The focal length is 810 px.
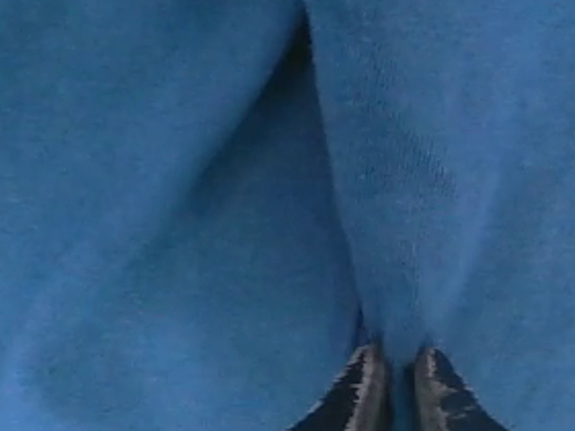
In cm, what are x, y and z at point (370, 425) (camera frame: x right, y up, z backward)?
(1.1, -3.0, -11.1)

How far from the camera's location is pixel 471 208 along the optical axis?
0.135 m

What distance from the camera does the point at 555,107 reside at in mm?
130

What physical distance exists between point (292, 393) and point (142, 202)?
0.045 metres

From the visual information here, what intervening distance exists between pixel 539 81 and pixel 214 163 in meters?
0.055

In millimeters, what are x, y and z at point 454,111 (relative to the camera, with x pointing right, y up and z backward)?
(27, 17, -129)

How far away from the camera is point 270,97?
0.131 metres

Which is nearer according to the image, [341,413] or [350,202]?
[341,413]

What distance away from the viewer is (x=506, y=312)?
0.468 feet

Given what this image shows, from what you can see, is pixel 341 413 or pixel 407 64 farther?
pixel 407 64

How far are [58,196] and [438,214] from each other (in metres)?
0.062

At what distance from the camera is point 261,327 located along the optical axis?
0.478 ft

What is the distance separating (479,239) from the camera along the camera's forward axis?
137 mm

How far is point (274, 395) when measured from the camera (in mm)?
149

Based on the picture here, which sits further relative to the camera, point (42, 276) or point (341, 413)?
point (42, 276)

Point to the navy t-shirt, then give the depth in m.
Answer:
[50,81], 0.129 m

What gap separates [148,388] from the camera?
0.485 feet

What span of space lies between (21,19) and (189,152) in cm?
3.0
